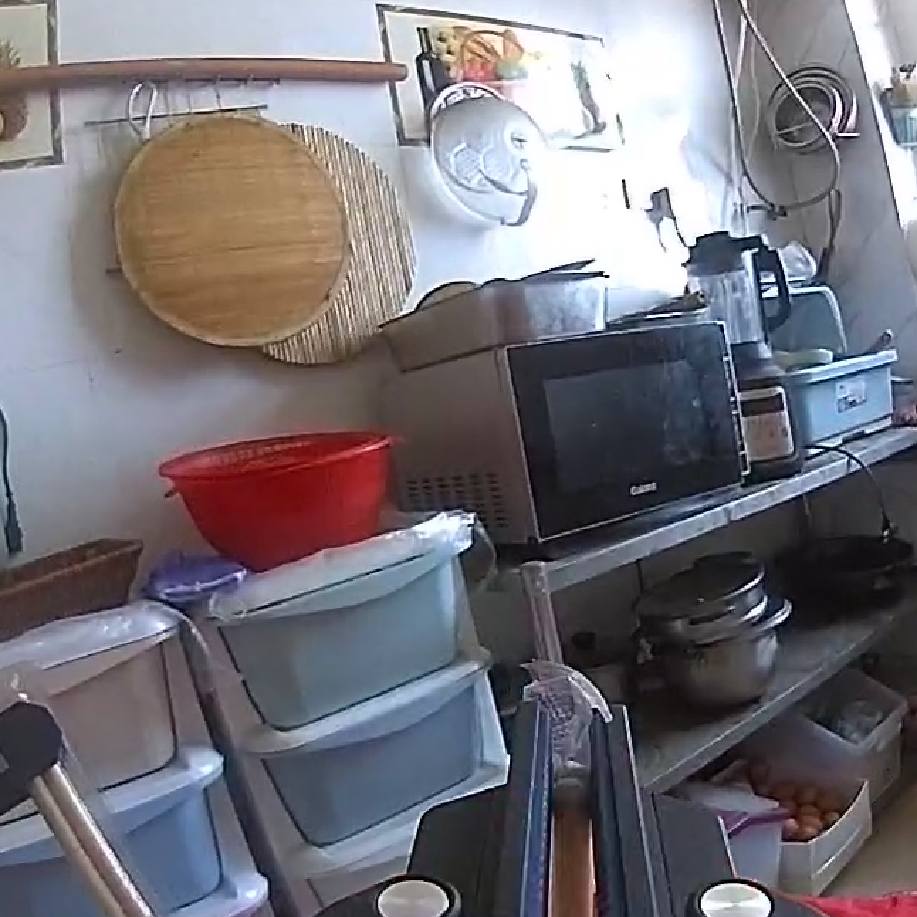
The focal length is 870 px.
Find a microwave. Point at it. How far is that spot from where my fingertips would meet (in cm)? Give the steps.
Where the fingertips would meet: at (575, 758), depth ≈ 12.9 cm
Microwave: at (557, 439), depth ≈ 113.4 cm
Forward = object depth − fingertip depth = 113.4 − 12.9 = 100.5 cm
Right of the fingertips ≈ -1.6 cm
Down from the fingertips ≈ -14.0 cm
Straight-line distance = √(forward² + right² + down²) = √(100.5² + (-1.6)² + (-14.0)²) = 101.5 cm
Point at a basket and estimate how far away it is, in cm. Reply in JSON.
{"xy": [83, 579], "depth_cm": 81.8}
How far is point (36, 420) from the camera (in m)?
1.006
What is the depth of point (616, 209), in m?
1.744
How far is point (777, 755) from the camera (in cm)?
153.9
